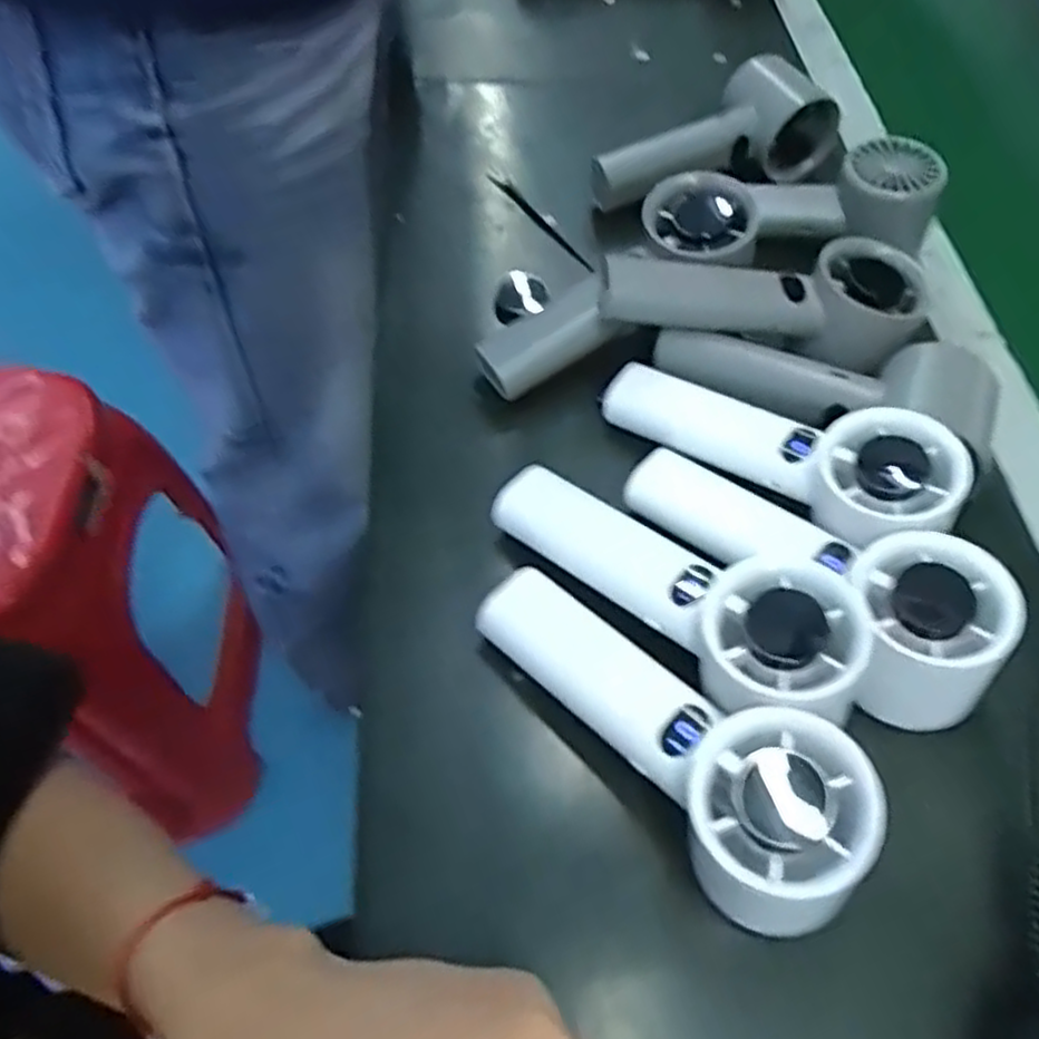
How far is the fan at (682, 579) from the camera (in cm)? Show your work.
Edge pixels: (492, 522), (872, 656)
True size ≈ 16.0 cm
Size in pixels = √((872 - 492)² + (656 - 522)²) = 403 px
Focal length ≈ 810 px
Distance = focal length × true size / size in pixels = 810 × 16.0 / 403 = 32.2 cm
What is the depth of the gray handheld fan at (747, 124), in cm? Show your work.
Edge pixels: (593, 161), (839, 122)
True size ≈ 15.0 cm
Size in pixels = √((839 - 593)² + (161 - 122)²) = 249 px
Distance = focal length × true size / size in pixels = 810 × 15.0 / 249 = 48.8 cm
